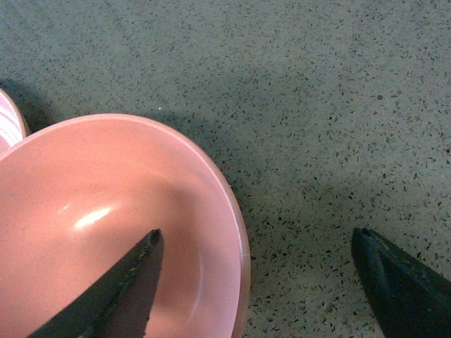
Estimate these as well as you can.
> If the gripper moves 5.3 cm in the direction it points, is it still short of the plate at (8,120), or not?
yes
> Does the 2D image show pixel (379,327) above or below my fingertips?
Pixel (379,327) appears below the fingertips in the 2D image.
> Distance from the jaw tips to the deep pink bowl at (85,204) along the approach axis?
About 5.0 cm, forward only.
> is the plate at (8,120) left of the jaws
yes
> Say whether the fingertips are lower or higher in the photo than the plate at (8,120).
In the photo, the fingertips appear lower than the plate at (8,120).
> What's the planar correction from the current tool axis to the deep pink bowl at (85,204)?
To line the gripper up with the deep pink bowl at (85,204) in its own frame, it should move 8.6 cm to the left and 2.4 cm down.
